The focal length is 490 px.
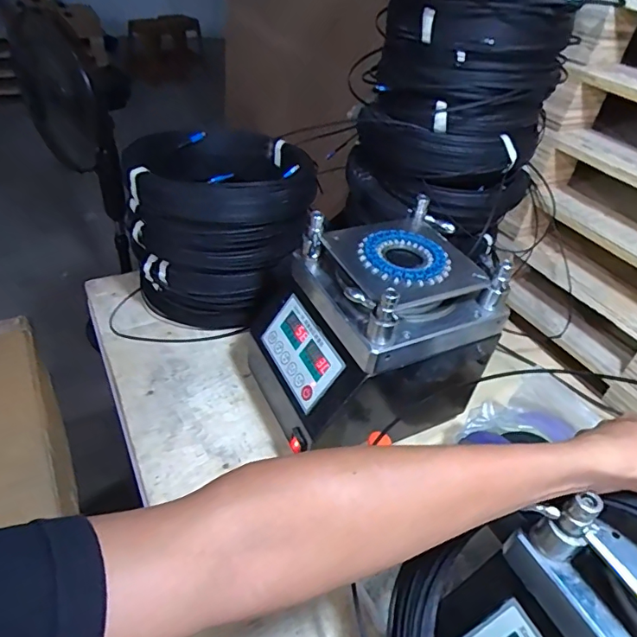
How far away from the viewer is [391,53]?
2.841 ft

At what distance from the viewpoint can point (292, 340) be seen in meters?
0.672

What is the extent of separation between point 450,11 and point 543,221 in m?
0.463

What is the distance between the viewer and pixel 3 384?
968 mm

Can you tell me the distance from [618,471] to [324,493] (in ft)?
0.699

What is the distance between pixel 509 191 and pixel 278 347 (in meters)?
0.533

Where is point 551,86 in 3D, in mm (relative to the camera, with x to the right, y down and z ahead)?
(395, -394, 828)

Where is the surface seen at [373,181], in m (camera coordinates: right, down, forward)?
(0.106, -0.263, 0.934)

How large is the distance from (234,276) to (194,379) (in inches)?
7.13

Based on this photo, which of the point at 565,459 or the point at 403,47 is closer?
the point at 565,459

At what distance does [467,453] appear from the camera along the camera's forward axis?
310mm

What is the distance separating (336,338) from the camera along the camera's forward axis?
24.00 inches

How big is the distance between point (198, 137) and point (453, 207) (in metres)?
0.477

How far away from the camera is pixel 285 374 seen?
66.7 cm

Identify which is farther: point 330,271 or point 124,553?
point 330,271

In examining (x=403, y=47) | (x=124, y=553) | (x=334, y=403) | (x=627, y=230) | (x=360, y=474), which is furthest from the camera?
(x=627, y=230)

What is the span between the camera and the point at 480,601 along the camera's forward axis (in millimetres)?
429

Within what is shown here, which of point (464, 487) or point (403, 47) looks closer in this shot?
point (464, 487)

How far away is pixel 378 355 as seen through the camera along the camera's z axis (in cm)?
55.6

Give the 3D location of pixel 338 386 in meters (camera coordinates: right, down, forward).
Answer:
(0.025, 0.085, 0.604)

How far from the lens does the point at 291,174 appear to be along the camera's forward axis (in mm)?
776

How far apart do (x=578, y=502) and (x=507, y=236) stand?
0.841 metres

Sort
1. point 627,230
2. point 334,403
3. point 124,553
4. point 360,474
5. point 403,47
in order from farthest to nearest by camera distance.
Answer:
point 627,230 > point 403,47 > point 334,403 > point 360,474 > point 124,553
